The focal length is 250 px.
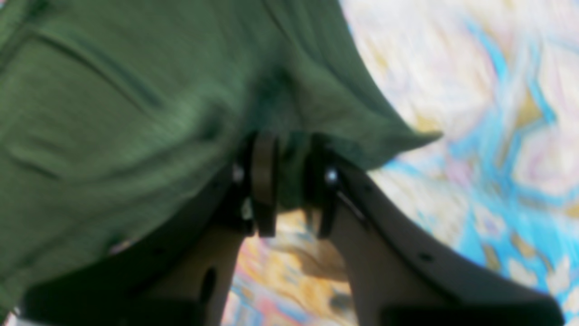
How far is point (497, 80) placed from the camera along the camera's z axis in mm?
116

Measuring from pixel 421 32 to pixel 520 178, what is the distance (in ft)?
0.280

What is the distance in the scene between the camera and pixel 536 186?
0.110 m

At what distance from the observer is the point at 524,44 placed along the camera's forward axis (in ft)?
0.372

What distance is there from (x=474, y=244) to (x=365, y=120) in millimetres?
79

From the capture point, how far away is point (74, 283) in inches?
1.85

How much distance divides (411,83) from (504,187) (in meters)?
0.066

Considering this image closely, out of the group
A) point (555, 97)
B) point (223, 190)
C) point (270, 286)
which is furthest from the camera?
point (270, 286)

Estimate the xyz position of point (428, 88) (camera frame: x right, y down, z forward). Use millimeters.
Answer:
(71, -38, 126)

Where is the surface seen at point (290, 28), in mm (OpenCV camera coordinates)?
(1, -72, 133)

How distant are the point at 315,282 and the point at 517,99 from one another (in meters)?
0.137

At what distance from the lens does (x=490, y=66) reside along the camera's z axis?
118 millimetres

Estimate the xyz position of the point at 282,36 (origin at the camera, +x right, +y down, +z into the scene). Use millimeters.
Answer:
(-4, -68, 134)

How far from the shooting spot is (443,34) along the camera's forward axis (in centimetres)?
12.5

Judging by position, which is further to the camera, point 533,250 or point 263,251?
point 263,251

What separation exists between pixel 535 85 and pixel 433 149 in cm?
5.1

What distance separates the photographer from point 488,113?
0.384 ft

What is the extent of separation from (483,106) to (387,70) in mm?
48

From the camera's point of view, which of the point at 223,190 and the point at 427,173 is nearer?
the point at 223,190

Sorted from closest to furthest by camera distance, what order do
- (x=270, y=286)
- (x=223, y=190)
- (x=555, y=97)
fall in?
1. (x=223, y=190)
2. (x=555, y=97)
3. (x=270, y=286)

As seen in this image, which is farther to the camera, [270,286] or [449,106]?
[270,286]

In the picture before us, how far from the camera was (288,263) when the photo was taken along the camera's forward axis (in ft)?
0.488

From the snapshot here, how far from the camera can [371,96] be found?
12.4cm
